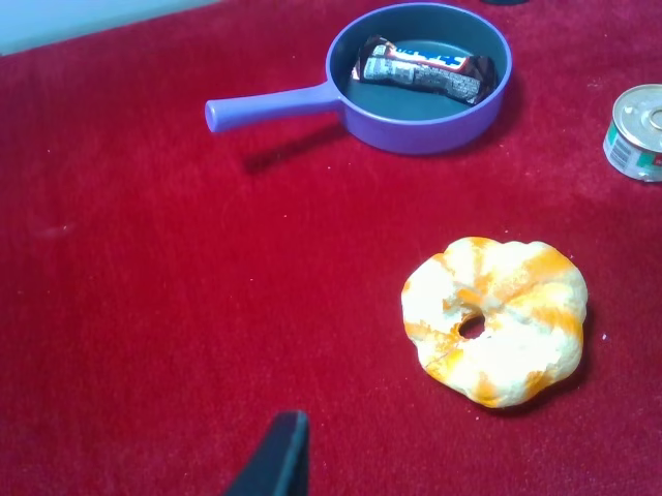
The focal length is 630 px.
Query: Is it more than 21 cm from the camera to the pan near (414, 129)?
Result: yep
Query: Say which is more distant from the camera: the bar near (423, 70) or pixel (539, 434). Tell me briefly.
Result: Of the two, the bar near (423, 70) and pixel (539, 434), the farther is the bar near (423, 70).
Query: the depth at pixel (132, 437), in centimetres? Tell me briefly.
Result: The depth of pixel (132, 437) is 37.2 cm.
